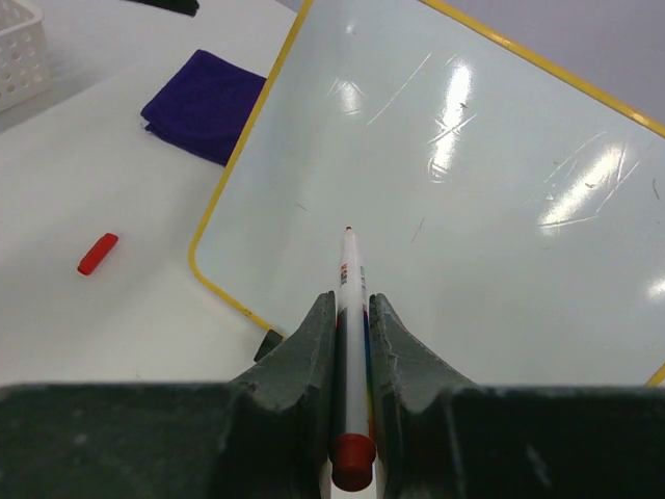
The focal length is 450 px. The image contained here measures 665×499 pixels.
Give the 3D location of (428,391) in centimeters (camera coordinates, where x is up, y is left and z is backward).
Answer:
(-2.3, -1.6, -7.1)

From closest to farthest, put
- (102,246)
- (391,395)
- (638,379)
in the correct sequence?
(391,395) → (638,379) → (102,246)

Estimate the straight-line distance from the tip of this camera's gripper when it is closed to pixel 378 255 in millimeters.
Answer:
189

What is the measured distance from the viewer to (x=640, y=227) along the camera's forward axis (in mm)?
274

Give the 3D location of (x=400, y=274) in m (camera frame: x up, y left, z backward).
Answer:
(-0.019, -0.051, -0.333)

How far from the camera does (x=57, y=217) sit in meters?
0.421

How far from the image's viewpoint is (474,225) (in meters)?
0.309

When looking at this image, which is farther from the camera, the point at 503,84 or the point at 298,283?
the point at 298,283

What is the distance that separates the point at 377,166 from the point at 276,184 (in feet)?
0.269

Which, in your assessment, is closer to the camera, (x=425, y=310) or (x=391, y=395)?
(x=391, y=395)

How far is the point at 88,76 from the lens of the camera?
53.1cm

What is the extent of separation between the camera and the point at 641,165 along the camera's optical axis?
0.268m

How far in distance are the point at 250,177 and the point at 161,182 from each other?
0.511ft

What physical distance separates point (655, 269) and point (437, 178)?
0.152 meters

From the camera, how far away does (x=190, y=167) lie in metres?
0.489

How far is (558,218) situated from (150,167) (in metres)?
0.392

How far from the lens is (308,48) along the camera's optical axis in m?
0.326

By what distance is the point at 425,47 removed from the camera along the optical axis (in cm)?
29.9

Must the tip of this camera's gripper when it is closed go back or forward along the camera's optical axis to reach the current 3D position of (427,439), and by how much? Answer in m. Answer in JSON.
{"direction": "back", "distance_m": 0.104}

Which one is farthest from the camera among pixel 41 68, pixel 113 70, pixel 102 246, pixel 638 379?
pixel 113 70

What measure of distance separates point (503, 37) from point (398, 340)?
0.850 feet

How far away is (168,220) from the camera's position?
1.459 feet

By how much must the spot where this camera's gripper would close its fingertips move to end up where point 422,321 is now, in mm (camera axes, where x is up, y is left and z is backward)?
(-37, -61, -184)

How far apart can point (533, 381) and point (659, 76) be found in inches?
17.89

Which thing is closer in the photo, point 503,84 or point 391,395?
point 391,395

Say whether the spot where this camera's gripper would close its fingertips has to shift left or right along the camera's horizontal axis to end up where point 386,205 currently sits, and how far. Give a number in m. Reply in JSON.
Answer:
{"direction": "right", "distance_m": 0.032}

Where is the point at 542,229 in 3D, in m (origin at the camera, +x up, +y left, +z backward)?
(0.014, -0.142, -0.294)
